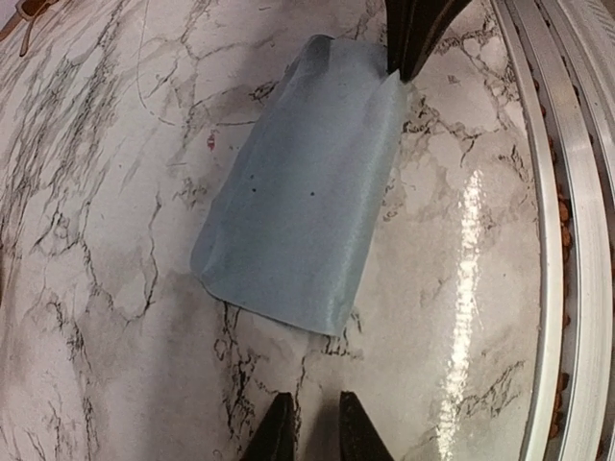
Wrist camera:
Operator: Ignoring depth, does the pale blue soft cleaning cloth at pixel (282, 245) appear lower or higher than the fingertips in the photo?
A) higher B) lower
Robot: A
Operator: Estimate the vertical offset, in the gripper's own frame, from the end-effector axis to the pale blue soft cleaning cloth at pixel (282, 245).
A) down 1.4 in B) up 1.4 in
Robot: B
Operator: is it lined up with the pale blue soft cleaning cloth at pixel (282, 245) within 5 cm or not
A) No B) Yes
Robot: B
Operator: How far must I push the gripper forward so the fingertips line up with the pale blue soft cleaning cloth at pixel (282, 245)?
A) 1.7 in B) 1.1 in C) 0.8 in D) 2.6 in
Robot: A
